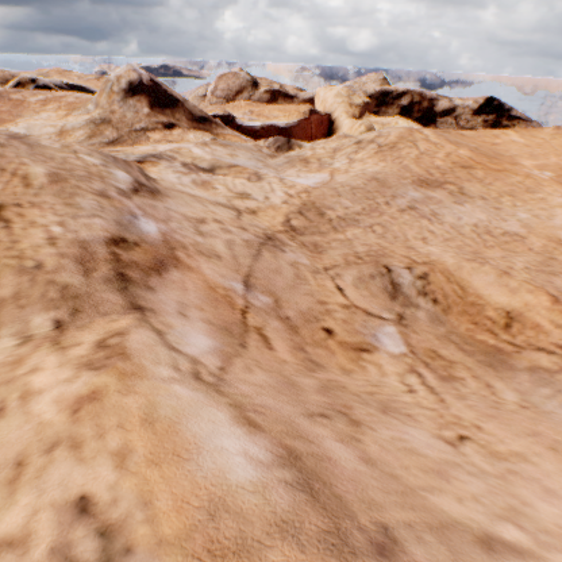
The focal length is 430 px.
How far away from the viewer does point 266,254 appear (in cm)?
668

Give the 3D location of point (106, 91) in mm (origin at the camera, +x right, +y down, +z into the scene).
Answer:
(-8292, -8861, 20352)

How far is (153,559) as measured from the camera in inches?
68.0

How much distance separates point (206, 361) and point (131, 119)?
744 inches

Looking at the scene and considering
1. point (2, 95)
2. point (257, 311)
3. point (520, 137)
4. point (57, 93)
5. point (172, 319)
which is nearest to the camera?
point (172, 319)

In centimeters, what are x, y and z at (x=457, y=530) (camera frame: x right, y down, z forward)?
(86, 123, 214)

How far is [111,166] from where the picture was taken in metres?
7.13

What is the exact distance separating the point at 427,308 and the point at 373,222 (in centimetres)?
261

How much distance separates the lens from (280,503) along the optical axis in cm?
194

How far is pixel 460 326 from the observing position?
22.4 ft

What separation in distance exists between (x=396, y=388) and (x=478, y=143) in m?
10.5

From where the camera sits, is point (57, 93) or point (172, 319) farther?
point (57, 93)

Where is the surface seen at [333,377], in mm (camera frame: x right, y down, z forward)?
(515, 999, 4435)

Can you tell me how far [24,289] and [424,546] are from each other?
3.69m

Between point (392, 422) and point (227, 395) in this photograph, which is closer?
point (227, 395)

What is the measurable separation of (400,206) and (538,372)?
15.9ft

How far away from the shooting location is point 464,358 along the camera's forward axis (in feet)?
19.2

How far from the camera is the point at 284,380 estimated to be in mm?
3750

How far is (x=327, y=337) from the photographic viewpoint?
537 centimetres

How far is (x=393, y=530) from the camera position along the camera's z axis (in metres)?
2.00

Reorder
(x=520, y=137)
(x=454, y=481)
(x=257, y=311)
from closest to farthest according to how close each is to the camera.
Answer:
(x=454, y=481) < (x=257, y=311) < (x=520, y=137)

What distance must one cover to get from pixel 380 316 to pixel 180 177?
17.1 ft

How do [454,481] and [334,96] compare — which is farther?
[334,96]
